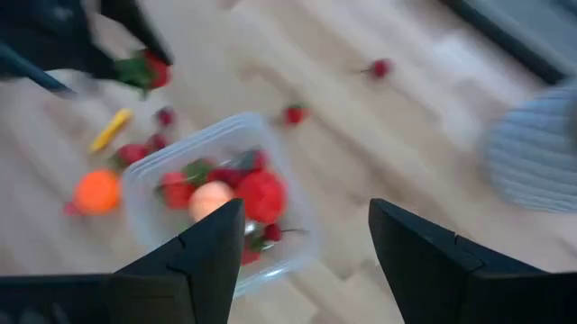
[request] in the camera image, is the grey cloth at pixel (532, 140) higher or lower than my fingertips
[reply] higher
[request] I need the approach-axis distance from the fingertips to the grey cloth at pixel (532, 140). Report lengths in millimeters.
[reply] 170 millimeters
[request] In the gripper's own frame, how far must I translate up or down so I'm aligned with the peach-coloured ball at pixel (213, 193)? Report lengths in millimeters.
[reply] 90 millimeters down
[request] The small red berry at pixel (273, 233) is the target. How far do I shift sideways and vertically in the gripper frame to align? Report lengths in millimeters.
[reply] 27 millimeters left; 142 millimeters down
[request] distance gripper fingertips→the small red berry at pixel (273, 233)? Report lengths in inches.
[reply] 9.5 inches
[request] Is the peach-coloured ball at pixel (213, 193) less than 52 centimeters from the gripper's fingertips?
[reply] yes
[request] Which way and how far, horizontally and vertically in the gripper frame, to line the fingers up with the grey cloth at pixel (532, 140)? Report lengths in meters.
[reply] 0.221 meters right; 0.023 meters down
